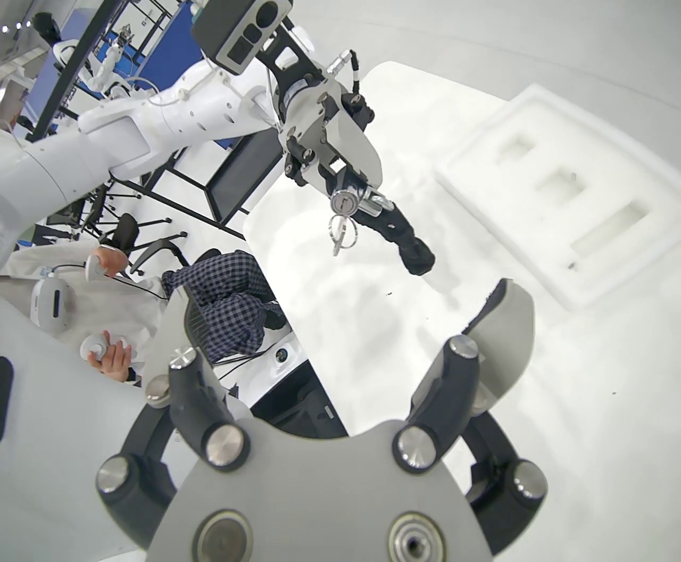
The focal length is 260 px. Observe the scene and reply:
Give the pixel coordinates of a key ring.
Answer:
(344, 229)

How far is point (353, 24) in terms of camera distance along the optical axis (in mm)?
1694

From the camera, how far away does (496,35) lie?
1.114m

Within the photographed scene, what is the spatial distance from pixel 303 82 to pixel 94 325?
83.2 cm

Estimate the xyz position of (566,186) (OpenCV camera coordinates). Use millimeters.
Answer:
(336, -119, 337)

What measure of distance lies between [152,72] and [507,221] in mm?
2158

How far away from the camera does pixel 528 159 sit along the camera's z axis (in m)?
0.369

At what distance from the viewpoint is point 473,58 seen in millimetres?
1147

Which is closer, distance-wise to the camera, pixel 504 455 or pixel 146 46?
pixel 504 455

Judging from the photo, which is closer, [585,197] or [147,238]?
[585,197]

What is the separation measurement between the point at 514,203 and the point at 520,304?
1.220 feet

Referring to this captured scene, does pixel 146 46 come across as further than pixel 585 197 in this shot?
Yes

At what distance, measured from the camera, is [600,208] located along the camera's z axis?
310 millimetres

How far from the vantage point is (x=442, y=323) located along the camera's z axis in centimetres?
40.4

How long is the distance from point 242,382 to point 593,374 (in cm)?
96.2

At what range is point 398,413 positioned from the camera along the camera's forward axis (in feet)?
1.324

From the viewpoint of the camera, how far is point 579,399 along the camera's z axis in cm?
29.2

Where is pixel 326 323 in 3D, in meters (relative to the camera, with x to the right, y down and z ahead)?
(-0.013, 0.110, 0.518)
